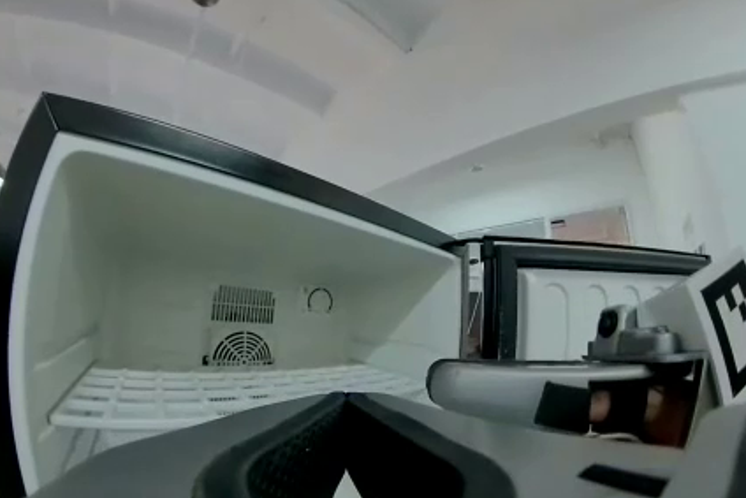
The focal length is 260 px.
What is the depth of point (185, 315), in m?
0.300
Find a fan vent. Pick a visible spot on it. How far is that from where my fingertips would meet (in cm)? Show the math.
Where the fingertips would meet: at (363, 383), depth ~ 11.0 cm
Fan vent: at (240, 349), depth ~ 33.5 cm
Ahead = object depth - fingertip depth = 33.5 - 11.0 = 22.5 cm
Right of the fingertips ~ -14.9 cm
Down from the fingertips ~ 6.6 cm
Total distance = sqrt(ahead**2 + right**2 + down**2) = sqrt(22.5**2 + (-14.9)**2 + 6.6**2) = 27.8 cm
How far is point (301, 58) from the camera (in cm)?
252.3
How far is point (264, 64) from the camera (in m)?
2.572
